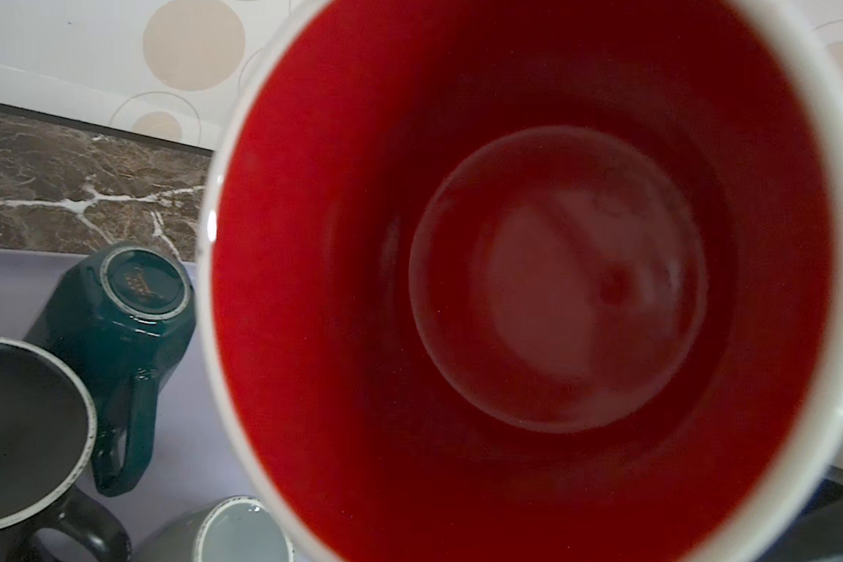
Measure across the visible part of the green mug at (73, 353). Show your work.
Actual size ≈ 7.5 cm
Edges: (25, 337), (163, 384)
Size in pixels = √((163 - 25)² + (384 - 337)²) = 146 px
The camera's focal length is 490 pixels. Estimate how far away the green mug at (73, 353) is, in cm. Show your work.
Distance = focal length × actual size / size in pixels = 490 × 7.5 / 146 = 25.2 cm
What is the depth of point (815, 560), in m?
0.121
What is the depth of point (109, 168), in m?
0.457
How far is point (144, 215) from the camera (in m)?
0.452
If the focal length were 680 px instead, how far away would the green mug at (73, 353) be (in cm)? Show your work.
Distance = focal length × actual size / size in pixels = 680 × 7.5 / 146 = 34.9 cm
